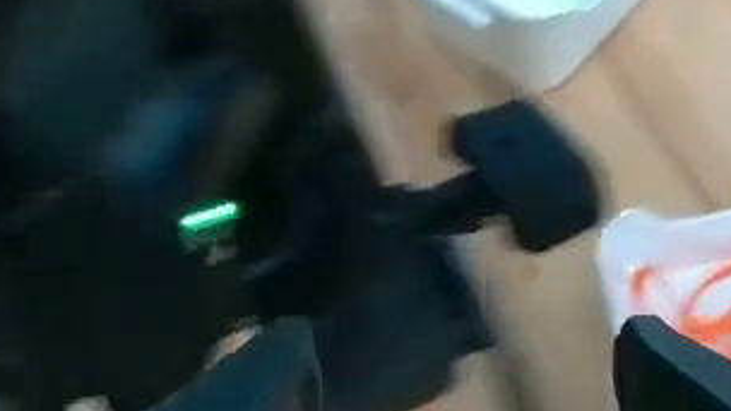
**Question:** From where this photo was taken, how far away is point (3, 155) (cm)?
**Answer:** About 14.4 cm from the camera.

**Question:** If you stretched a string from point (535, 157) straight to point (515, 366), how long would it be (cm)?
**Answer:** Around 17.0 cm.

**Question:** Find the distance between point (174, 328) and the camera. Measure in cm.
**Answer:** Close to 16.6 cm.

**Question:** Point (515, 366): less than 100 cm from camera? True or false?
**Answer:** true

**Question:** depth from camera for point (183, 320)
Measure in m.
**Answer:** Roughly 0.164 m from the viewpoint.

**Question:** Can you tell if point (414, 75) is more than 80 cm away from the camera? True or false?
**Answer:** false

